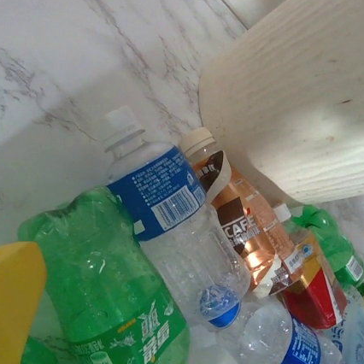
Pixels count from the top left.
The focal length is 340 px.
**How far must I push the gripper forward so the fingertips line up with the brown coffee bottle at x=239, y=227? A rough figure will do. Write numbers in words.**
One hundred fifty-eight millimetres

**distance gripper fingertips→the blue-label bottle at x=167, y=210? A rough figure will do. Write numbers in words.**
One hundred twenty-six millimetres

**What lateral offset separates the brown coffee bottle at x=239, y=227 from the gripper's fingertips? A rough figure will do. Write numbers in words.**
Twenty-four millimetres right

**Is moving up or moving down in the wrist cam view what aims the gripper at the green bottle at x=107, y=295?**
Down

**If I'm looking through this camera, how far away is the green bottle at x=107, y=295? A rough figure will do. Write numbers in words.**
One hundred seventy-two millimetres

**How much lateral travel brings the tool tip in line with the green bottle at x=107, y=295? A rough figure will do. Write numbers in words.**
Fifty-four millimetres left

